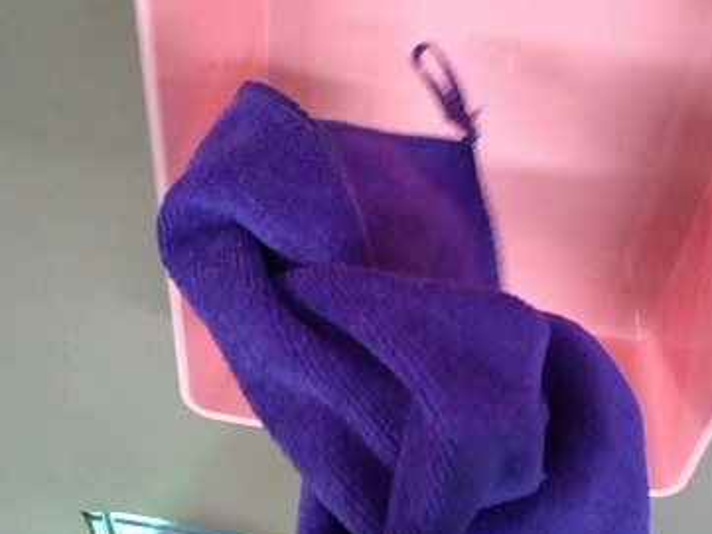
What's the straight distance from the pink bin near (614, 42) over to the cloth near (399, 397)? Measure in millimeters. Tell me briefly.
approx 248 mm
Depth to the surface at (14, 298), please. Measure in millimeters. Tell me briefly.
Roughly 502 mm from the viewpoint.
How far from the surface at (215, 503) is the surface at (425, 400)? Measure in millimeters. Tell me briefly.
Looks like 513 mm.
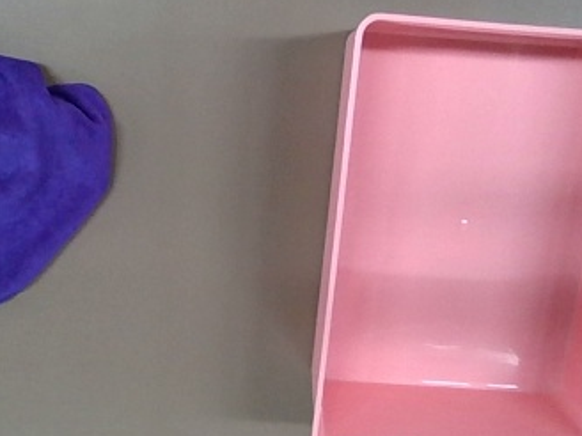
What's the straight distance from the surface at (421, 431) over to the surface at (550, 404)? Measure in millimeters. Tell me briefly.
approx 136 mm
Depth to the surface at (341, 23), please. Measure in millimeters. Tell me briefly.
Roughly 537 mm from the viewpoint.
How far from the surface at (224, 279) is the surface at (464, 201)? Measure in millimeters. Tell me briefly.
Looks like 210 mm.
